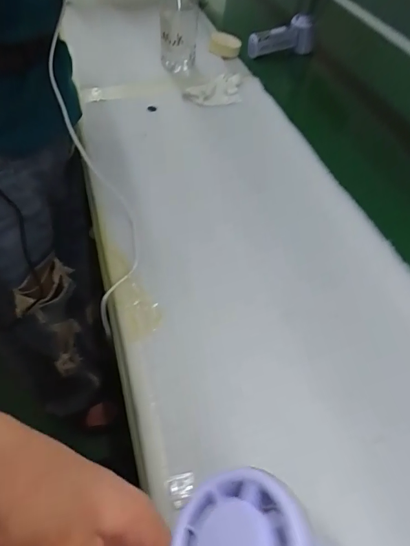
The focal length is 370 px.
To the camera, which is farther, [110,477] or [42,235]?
[42,235]

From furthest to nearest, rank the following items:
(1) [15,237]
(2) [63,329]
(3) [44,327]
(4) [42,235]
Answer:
(2) [63,329], (3) [44,327], (4) [42,235], (1) [15,237]

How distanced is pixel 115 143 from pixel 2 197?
253 mm

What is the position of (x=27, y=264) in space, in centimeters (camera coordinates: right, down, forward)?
(-23.4, -1.1, 48.4)

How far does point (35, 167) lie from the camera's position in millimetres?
430

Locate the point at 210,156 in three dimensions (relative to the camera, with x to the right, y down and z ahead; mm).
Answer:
(10, -212, 667)

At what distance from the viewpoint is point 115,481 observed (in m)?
0.202

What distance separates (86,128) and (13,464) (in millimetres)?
521

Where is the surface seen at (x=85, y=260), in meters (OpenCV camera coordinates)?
(-0.240, -0.026, 0.735)

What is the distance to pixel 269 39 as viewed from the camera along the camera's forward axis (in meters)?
0.746

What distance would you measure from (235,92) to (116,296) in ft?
1.465

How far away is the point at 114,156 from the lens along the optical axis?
24.45 inches

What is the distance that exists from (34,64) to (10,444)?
365mm

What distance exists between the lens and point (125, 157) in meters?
0.626

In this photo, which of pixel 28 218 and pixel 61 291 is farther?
pixel 61 291

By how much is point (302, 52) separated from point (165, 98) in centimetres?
35.8

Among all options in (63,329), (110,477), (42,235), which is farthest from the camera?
(63,329)

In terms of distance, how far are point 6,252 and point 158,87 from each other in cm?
38.9

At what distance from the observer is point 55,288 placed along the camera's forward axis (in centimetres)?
61.0

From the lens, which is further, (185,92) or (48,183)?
(185,92)

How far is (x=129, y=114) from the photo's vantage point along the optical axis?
58.8 cm

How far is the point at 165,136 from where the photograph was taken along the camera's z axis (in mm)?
631

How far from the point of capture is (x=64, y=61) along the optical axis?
16.26 inches
